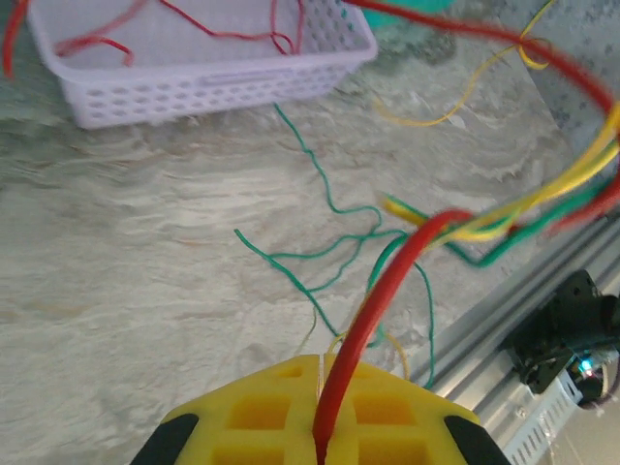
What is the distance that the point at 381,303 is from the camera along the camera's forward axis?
0.063 m

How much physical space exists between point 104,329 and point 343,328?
18.9 cm

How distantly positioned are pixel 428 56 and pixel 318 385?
1.731 feet

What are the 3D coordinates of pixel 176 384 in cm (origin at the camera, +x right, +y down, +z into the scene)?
(-9.8, 10.8, 26.9)

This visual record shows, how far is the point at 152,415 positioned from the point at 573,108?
29.71 inches

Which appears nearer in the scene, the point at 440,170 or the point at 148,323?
the point at 148,323

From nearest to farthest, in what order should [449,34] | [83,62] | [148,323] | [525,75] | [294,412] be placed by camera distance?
[294,412] → [148,323] → [83,62] → [449,34] → [525,75]

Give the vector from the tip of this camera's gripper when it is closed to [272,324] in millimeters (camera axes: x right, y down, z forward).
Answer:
(-36, 40, 220)

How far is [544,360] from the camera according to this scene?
0.418 metres

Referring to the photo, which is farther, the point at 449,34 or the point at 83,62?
the point at 449,34

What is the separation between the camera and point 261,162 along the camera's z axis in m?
0.348

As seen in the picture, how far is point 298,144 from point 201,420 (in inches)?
13.07

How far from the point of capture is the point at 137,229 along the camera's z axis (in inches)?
11.25

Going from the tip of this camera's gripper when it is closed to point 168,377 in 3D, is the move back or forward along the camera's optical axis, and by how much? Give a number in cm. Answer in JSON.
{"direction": "forward", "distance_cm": 17.5}

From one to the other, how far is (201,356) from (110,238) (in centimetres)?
10.9

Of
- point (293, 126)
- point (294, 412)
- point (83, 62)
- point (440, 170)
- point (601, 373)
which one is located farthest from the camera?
point (601, 373)

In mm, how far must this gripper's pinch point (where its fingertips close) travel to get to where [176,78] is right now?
225

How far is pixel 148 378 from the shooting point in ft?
0.862

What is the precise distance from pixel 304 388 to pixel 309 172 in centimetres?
30.9

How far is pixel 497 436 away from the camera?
0.381 meters

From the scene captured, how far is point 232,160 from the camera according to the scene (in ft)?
1.105

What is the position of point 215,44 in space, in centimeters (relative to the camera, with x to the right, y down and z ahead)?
(-9.4, -18.0, 35.8)

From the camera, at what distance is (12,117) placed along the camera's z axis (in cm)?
26.9

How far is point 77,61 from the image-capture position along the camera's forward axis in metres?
0.296

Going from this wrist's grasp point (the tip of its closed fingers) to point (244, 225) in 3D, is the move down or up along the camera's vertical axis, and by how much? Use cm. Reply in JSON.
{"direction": "up", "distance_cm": 4.2}

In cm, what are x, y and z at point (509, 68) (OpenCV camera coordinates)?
(30.3, -25.7, 58.6)

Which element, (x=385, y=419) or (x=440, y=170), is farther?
(x=440, y=170)
